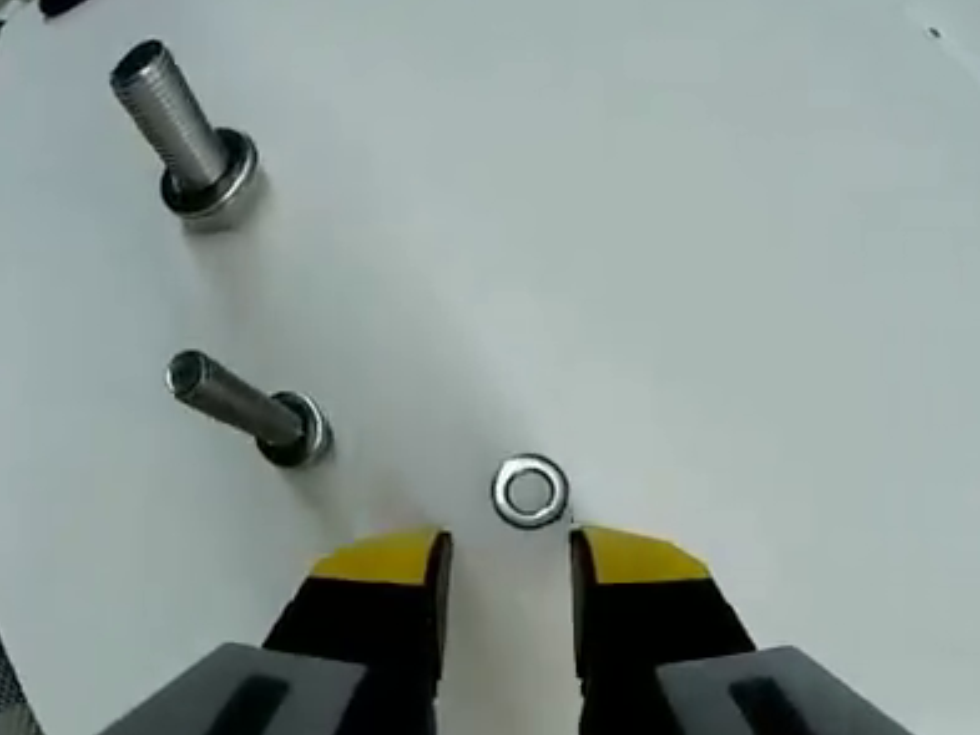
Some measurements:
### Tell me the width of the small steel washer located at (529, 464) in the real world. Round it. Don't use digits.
Two centimetres

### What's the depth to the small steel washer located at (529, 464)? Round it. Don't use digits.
Thirteen centimetres

